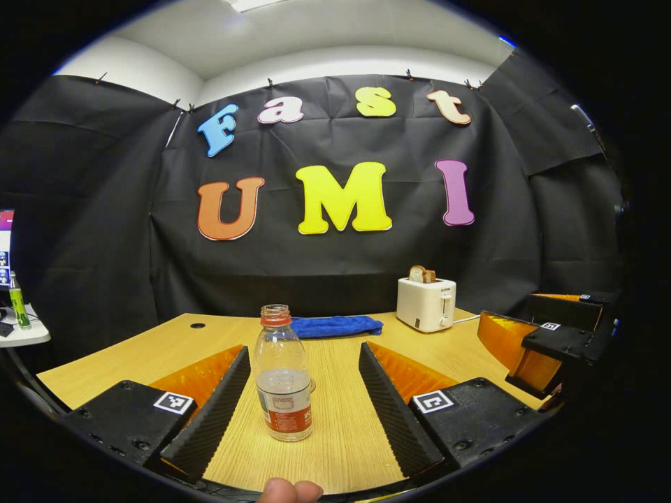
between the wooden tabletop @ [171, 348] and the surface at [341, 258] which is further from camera surface at [341, 258]
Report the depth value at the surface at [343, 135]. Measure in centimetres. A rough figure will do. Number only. 80
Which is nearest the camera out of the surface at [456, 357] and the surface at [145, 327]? surface at [456, 357]
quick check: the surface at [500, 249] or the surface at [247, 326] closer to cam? surface at [247, 326]
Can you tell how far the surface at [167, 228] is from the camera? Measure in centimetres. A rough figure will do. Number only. 72
